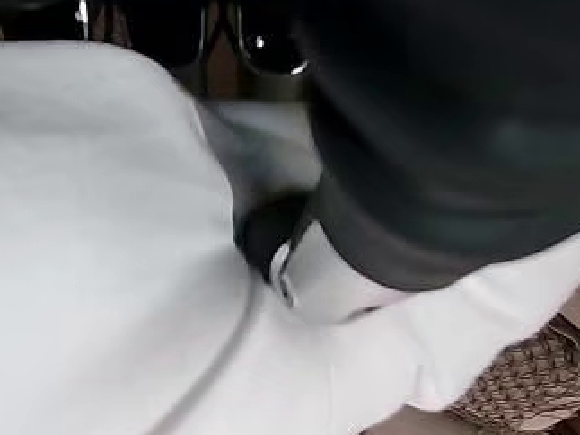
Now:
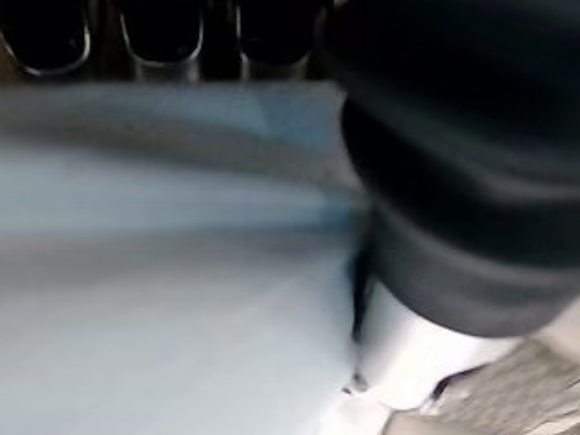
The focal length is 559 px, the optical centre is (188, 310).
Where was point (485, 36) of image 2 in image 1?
on the gripper
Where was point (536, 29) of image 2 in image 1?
on the gripper
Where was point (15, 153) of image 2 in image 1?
out of view
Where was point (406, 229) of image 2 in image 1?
on the gripper
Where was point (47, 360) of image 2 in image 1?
out of view
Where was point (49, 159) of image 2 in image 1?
out of view
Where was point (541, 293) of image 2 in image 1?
on the gripper
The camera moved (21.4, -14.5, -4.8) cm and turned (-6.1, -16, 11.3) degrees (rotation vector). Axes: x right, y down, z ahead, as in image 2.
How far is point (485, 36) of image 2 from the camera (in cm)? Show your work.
Match in image 1: it moves with the camera, so can't triangulate
Estimated depth ≈ 5.9 cm
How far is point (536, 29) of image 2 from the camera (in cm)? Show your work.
Match in image 1: it moves with the camera, so can't triangulate
Estimated depth ≈ 5.5 cm
